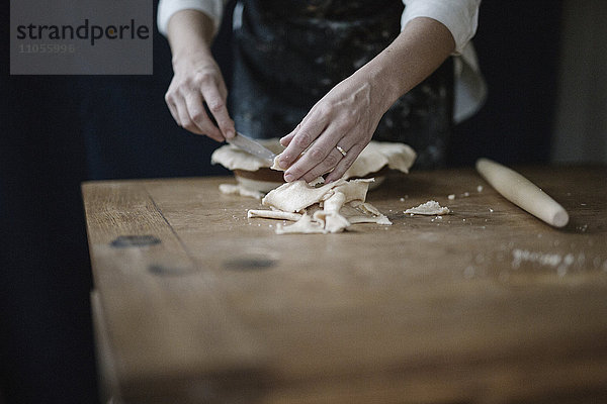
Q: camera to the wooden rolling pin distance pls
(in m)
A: 1.30m.
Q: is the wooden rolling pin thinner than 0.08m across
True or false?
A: True.
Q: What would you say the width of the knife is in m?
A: 0.02m.
